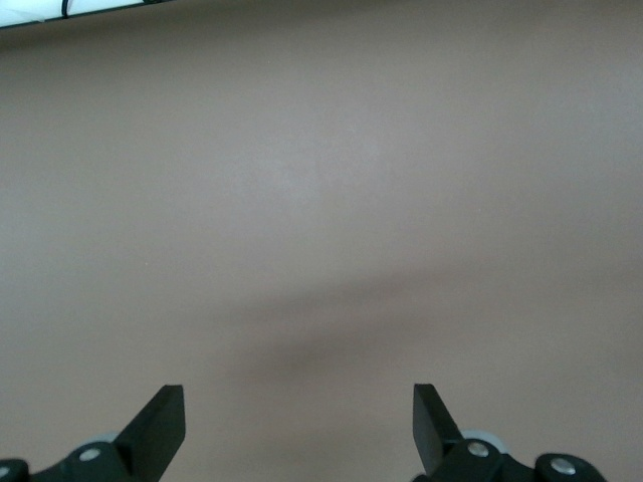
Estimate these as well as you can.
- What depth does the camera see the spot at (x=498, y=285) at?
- The camera is 55.6 cm from the spot at (x=498, y=285).
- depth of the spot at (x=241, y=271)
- Roughly 55.0 cm from the viewpoint.
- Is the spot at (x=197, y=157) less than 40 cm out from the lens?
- No.
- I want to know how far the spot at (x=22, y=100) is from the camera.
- It's 52.8 cm away.
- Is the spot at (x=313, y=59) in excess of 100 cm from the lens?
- No.
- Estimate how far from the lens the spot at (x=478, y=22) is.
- It's 52.5 cm away.
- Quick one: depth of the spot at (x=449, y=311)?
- 55.9 cm from the camera.
